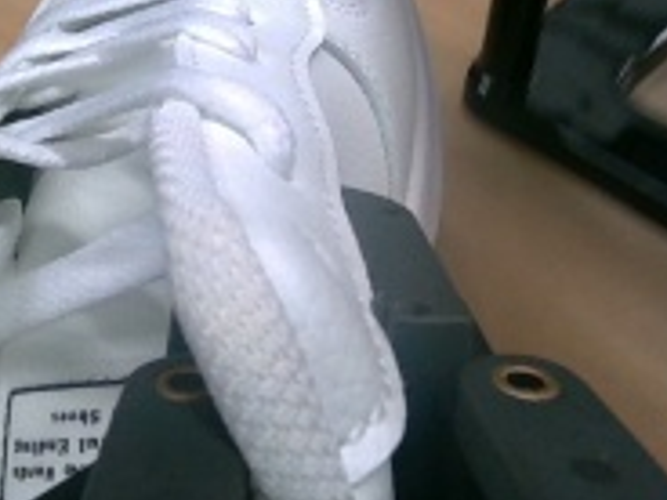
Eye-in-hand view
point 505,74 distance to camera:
24.8 centimeters
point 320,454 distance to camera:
6.7 centimeters
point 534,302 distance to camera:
21.9 centimeters
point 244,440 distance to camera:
6.8 centimeters
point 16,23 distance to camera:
30.0 centimeters
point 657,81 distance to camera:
26.9 centimeters
